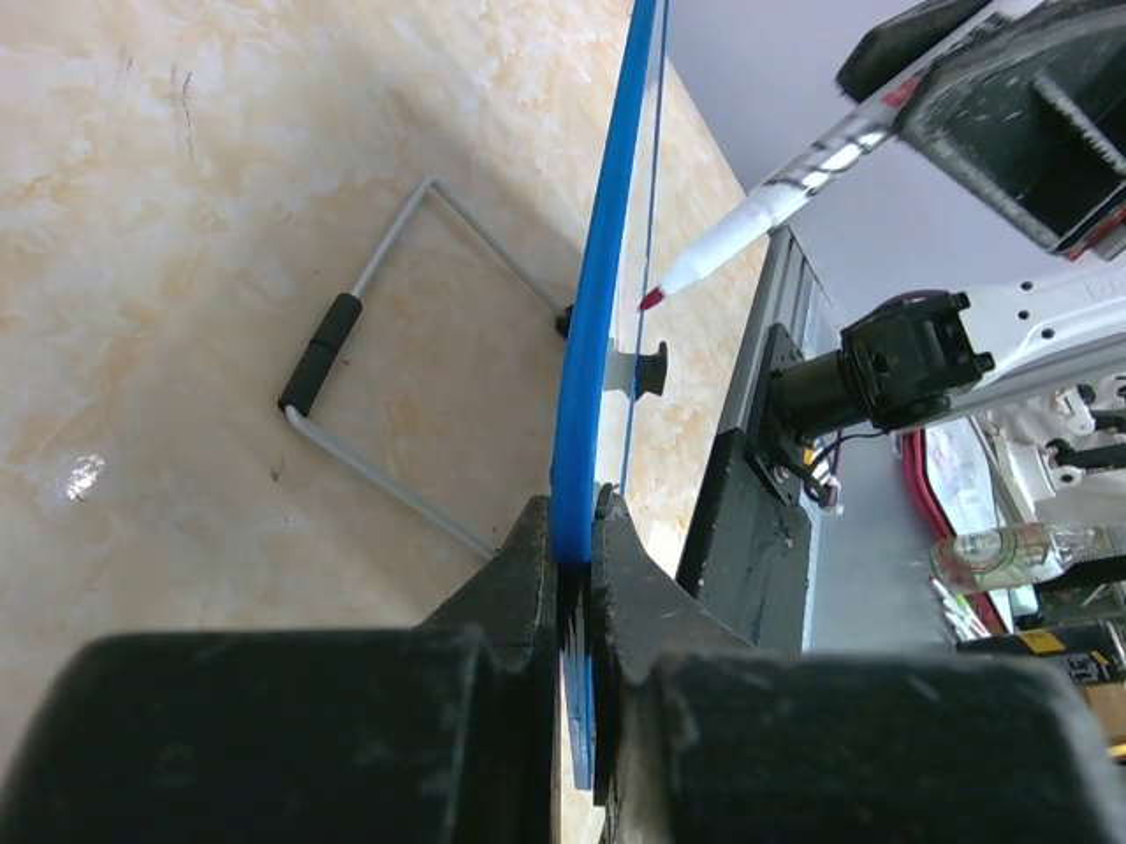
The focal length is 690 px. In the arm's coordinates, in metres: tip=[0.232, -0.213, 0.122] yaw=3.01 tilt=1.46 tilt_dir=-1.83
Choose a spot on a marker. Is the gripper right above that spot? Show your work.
Marker: at (834, 153)
Where the gripper would land: (313, 607)
Offset right in the image ~ 0.010 m
Offset up in the image ~ 0.067 m
Image right, in the arm's axes = (cos(yaw), sin(yaw)) = (cos(3.01), sin(3.01)) = (-0.991, 0.131)
Image up, in the arm's axes = (-sin(yaw), cos(yaw)) = (-0.131, -0.991)
Move = offset right * image right + offset up * image up = 0.010 * (-0.991, 0.131) + 0.067 * (-0.131, -0.991) = (-0.019, -0.065) m
Goal = tip + move = (0.232, -0.213) + (-0.019, -0.065) = (0.213, -0.278) m
Length of the move = sqrt((-0.019)**2 + (-0.065)**2) = 0.068 m
Lined up (within 0.02 m)? 0.068 >= 0.02, so no
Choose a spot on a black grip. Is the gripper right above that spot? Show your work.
Black grip: at (335, 329)
Where the gripper would land: (313, 607)
Offset right in the image ~ -0.016 m (measured parallel to the ground, though from here the point appears right of the landing spot)
Offset up in the image ~ 0.099 m
Image right, in the arm's axes = (cos(yaw), sin(yaw)) = (cos(3.01), sin(3.01)) = (-0.991, 0.131)
Image up, in the arm's axes = (-sin(yaw), cos(yaw)) = (-0.131, -0.991)
Move = offset right * image right + offset up * image up = -0.016 * (-0.991, 0.131) + 0.099 * (-0.131, -0.991) = (0.003, -0.100) m
Goal = tip + move = (0.232, -0.213) + (0.003, -0.100) = (0.235, -0.313) m
Length of the move = sqrt(0.003**2 + (-0.100)**2) = 0.100 m
Lined up (within 0.02 m)? 0.100 >= 0.02, so no
